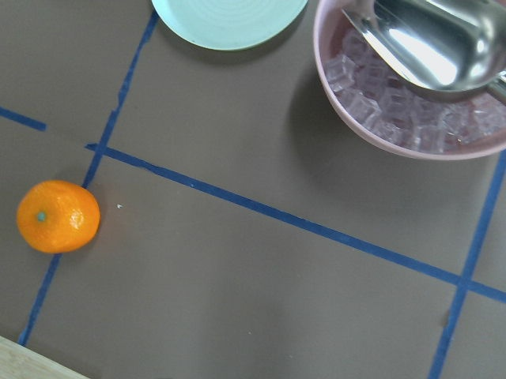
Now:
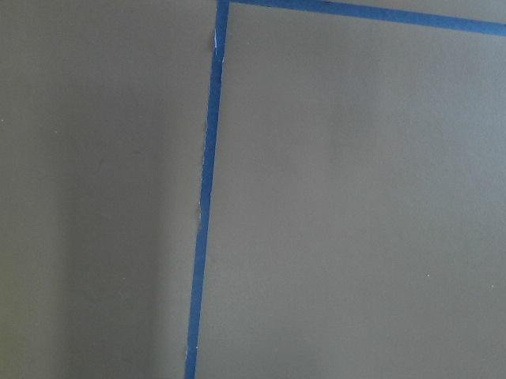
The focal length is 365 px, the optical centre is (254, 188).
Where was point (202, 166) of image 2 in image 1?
out of view
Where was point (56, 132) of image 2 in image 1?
[290, 355]
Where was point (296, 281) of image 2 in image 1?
out of view
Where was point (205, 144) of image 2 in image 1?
out of view
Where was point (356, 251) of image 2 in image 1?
out of view
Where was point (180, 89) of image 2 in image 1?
[406, 350]
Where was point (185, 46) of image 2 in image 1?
[419, 315]
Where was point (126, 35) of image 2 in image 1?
[371, 294]
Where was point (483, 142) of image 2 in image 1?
out of view
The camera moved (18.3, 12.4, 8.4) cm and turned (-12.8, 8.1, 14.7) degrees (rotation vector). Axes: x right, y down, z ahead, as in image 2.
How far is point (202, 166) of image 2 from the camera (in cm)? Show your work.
Match in image 1: out of view, so can't triangulate
Estimated depth ≈ 32.3 cm
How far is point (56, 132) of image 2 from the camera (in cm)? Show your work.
Match in image 1: (290, 355)
Lens distortion: small
With the camera's turn undone = (290, 355) rotated by (12.8, -8.1, -14.7) degrees = (266, 257)
Disparity in x = 266 − 56 = 210 px
Pixels from centre = 266 − 254 = 12 px
Depth = (focal length × move right − pixels from centre × move ahead) ÷ disparity = (365 × 18.3 − 12 × 8.4) ÷ 210 = (6679.5 − 100.8) ÷ 210 = 6578.7 ÷ 210 = 31.3 cm
